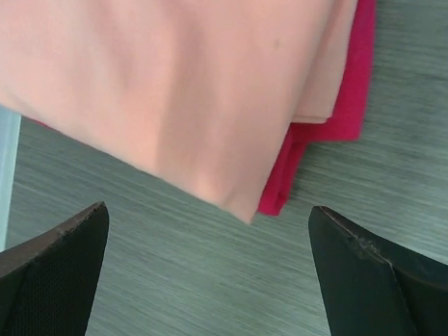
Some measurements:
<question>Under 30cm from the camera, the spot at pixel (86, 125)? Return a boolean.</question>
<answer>True</answer>
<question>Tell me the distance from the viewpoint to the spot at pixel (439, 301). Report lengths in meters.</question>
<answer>Looks like 0.066m.</answer>
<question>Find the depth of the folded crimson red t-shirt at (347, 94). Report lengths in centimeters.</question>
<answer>20.7cm or so.</answer>
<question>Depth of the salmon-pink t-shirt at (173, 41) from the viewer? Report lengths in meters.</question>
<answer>It's roughly 0.192m from the lens.</answer>
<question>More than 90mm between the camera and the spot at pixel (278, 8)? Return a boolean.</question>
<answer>True</answer>
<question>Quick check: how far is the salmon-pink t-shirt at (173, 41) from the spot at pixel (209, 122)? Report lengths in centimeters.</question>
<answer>About 4.5cm.</answer>
